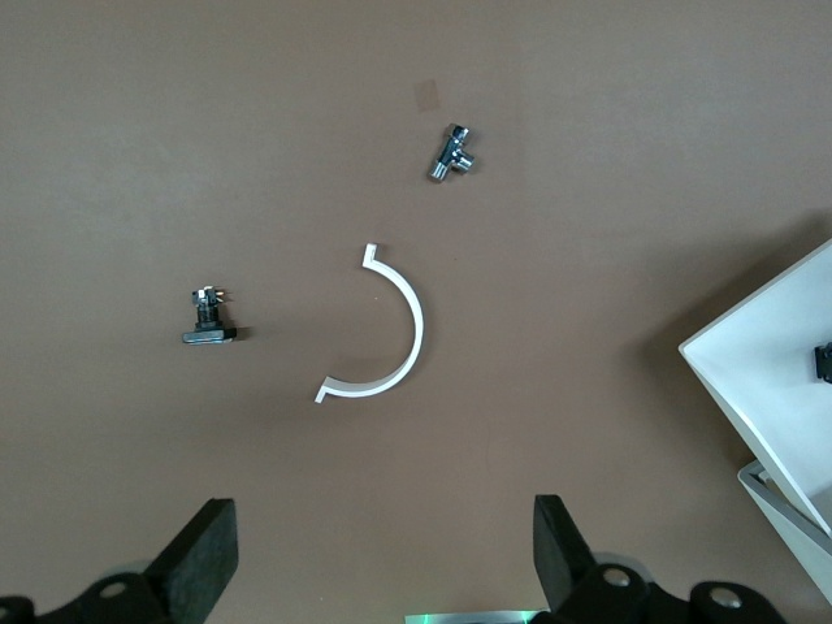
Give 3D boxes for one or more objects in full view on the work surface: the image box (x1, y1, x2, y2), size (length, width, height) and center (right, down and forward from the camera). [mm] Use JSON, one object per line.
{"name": "black metal connector", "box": [182, 286, 237, 344], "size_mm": [62, 56, 22], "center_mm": [-237, 3, 579]}

